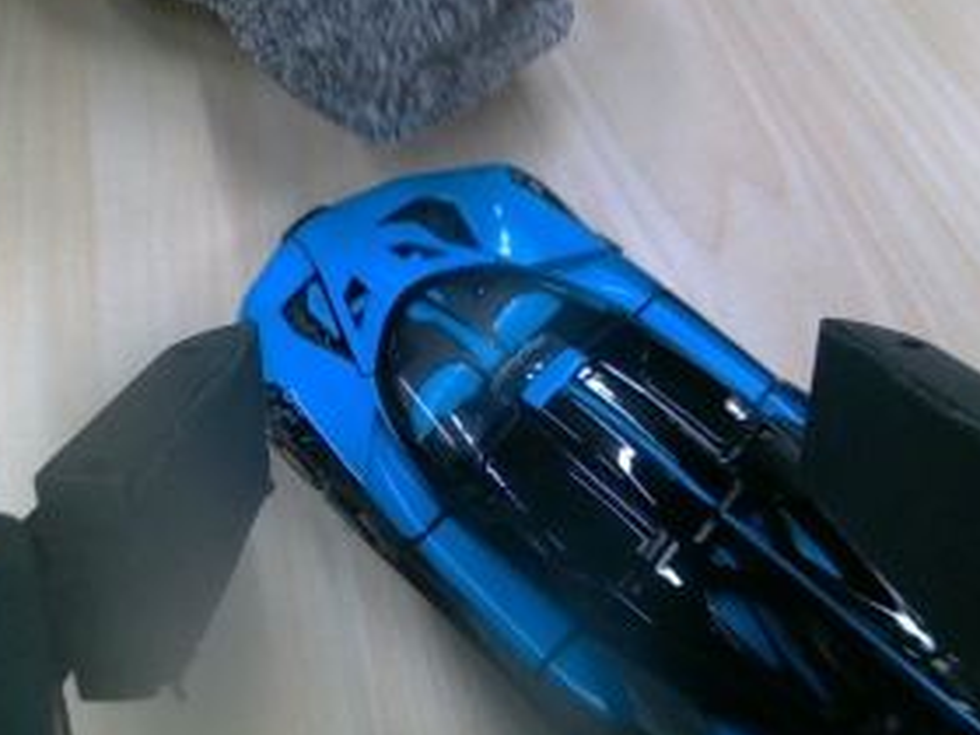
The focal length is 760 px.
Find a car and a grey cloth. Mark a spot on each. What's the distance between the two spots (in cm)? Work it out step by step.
Car: pixel (526, 421), depth ~ 11.6 cm
Grey cloth: pixel (393, 1), depth ~ 14.1 cm
Offset in the image plane ~ 7.8 cm
Depth offset = 14.1 - 11.6 = 2.5 cm
Distance = sqrt(offset in the image plane**2 + depth offset**2) = sqrt(7.8**2 + 2.5**2) = 8.2 cm
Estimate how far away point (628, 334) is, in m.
0.121
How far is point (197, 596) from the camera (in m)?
0.074
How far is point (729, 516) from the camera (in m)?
0.104
